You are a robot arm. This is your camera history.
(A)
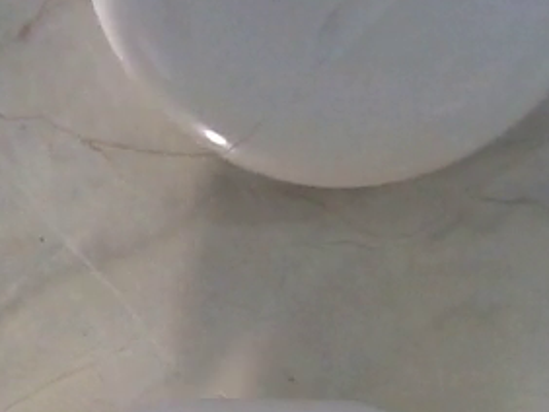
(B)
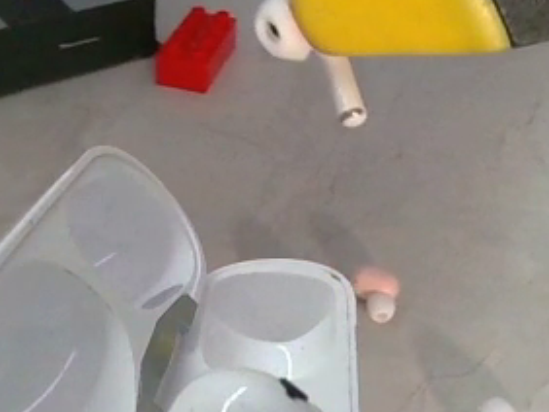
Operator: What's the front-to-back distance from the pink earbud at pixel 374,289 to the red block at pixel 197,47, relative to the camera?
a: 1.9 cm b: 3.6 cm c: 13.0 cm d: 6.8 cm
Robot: c: 13.0 cm
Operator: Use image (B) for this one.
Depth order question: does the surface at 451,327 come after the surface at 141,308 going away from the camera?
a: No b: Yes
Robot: b: Yes
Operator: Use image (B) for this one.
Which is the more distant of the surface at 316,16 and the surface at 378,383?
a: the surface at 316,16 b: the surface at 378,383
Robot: b: the surface at 378,383
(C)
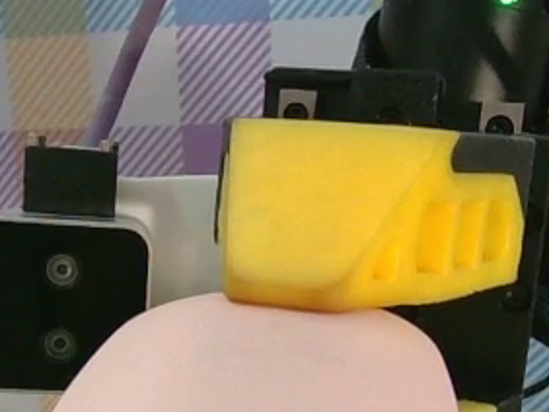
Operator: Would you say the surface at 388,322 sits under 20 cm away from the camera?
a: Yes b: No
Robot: a: Yes
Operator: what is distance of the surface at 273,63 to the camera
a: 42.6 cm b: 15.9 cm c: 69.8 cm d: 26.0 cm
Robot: c: 69.8 cm
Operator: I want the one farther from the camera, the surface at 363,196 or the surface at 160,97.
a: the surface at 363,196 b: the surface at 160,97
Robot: b: the surface at 160,97
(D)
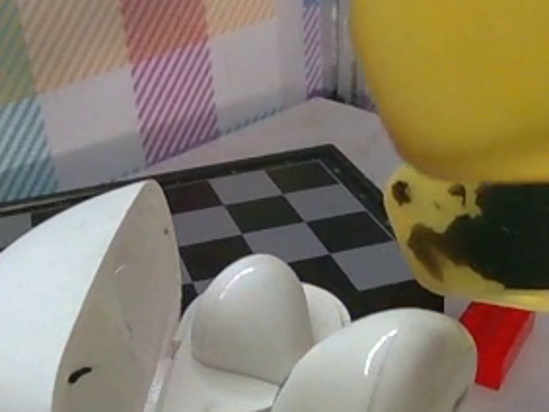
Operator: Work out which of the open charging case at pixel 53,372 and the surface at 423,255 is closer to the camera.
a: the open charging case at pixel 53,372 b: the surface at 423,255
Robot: a: the open charging case at pixel 53,372
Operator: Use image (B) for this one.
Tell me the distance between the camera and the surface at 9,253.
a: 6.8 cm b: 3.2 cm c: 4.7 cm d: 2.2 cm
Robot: a: 6.8 cm
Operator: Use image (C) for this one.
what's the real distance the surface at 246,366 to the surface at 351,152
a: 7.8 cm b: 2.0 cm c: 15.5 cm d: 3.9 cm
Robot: d: 3.9 cm
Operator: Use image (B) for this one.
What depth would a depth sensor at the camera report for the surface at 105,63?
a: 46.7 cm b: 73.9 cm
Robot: a: 46.7 cm
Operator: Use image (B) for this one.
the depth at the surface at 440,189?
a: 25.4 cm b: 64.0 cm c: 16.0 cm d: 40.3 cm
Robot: d: 40.3 cm
